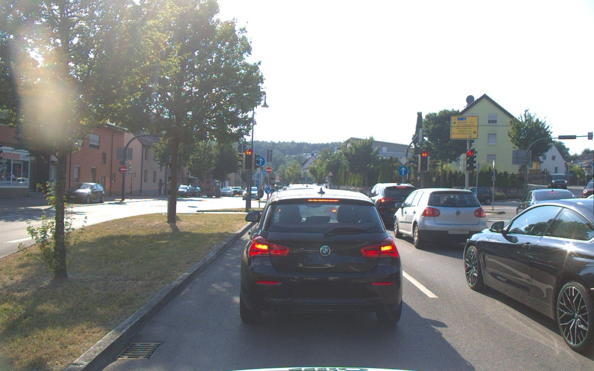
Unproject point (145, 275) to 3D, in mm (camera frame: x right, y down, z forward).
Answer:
(-2336, 1319, 7478)

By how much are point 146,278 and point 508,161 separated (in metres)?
68.3

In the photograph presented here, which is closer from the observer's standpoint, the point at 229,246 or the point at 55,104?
the point at 55,104

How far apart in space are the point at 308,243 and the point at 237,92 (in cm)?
1190

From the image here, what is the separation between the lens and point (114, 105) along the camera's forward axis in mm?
6692

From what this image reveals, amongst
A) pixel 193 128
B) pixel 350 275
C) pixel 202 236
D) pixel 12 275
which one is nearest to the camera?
pixel 350 275

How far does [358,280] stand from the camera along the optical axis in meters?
4.75

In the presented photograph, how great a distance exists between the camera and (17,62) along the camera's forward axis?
232 inches

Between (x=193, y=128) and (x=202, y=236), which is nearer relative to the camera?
(x=202, y=236)

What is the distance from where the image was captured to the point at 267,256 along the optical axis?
4920 mm

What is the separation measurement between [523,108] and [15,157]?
5291 cm

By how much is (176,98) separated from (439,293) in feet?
38.5

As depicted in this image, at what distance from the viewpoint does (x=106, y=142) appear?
50941 millimetres

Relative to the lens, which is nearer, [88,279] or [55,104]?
[55,104]

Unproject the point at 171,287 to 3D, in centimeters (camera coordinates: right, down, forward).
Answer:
(-175, 135, 673)

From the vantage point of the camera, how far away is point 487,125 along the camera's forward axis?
69.0 meters

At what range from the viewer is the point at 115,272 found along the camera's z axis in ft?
24.9

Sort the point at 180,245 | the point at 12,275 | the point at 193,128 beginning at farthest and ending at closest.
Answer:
the point at 193,128 → the point at 180,245 → the point at 12,275

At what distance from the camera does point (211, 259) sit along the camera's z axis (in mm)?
9507

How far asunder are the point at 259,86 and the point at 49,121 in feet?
37.1

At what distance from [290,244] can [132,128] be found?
12.4m

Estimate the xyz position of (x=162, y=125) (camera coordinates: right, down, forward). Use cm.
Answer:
(-436, -170, 1562)

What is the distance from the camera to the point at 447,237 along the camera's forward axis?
1206 cm
